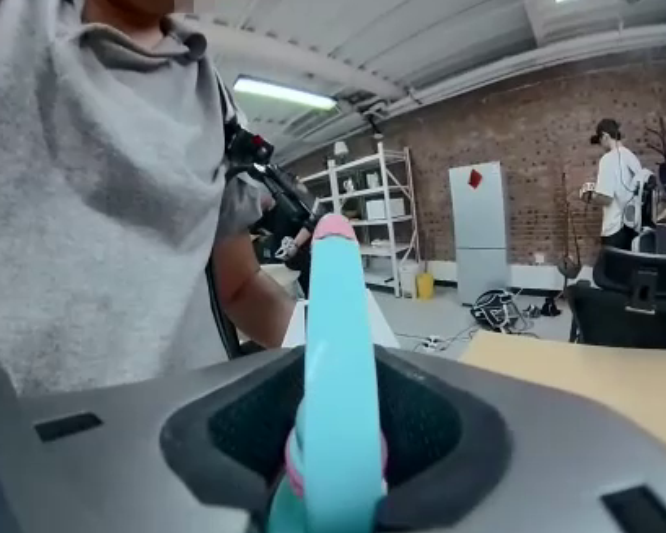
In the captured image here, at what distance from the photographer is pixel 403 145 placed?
3209 mm

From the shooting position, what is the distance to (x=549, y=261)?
7.313 ft

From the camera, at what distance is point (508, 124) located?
6.941 feet

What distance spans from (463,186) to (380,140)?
1303 mm

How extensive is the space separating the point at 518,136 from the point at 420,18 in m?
1.640

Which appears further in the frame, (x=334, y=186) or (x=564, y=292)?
(x=334, y=186)

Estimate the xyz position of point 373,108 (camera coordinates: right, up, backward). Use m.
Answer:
(0.559, 2.159, -2.924)

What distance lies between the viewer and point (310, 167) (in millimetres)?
4913

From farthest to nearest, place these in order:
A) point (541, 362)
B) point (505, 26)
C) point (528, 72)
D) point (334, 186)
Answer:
point (334, 186), point (528, 72), point (505, 26), point (541, 362)

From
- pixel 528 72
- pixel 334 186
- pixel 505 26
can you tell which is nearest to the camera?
pixel 505 26

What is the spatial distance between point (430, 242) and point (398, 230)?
547 millimetres

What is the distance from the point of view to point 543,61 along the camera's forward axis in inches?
55.13

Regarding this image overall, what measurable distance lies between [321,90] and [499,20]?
2.244 meters

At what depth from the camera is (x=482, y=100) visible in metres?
2.219

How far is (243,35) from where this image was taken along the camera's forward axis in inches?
57.06

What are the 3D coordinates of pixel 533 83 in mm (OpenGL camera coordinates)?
(2191, 1894, -1746)

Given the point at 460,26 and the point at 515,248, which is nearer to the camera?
the point at 460,26

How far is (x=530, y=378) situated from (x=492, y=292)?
6.342 feet

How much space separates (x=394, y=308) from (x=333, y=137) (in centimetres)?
319.9

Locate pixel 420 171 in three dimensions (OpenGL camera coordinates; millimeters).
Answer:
(1234, 1297, -3140)

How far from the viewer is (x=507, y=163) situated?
7.495 feet

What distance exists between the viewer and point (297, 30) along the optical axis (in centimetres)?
157.1
